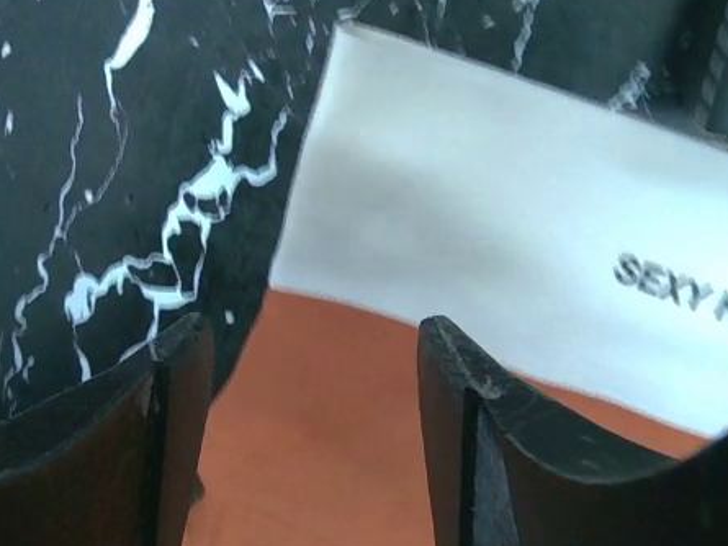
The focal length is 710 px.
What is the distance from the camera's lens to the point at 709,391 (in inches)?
7.41

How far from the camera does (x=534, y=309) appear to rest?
196 mm

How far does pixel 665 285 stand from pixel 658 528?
0.151 metres

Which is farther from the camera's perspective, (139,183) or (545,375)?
(139,183)

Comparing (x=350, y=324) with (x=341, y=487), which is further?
(x=341, y=487)

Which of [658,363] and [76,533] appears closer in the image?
[76,533]

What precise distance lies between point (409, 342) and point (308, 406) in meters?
0.043

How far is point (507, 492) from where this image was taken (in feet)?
0.229

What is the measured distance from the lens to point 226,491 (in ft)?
0.829

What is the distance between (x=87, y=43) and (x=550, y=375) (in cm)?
16.8

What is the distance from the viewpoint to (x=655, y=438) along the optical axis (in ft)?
0.634

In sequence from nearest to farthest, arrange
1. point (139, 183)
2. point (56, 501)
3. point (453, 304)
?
point (56, 501) < point (453, 304) < point (139, 183)

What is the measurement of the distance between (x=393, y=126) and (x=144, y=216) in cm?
8.9

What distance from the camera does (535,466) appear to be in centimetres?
6.8

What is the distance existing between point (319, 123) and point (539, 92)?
2.36 inches

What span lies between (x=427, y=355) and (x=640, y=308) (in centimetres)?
8.6

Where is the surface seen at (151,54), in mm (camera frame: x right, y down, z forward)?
(-63, -65, 207)

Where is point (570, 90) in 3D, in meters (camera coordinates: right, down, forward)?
(0.051, -0.045, 0.175)

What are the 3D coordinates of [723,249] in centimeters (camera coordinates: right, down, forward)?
(8.8, -0.6, 17.5)

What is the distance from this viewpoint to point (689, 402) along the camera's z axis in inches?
7.51

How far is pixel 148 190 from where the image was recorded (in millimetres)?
222

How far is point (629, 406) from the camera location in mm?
195

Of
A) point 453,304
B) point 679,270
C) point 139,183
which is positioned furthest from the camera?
point 139,183
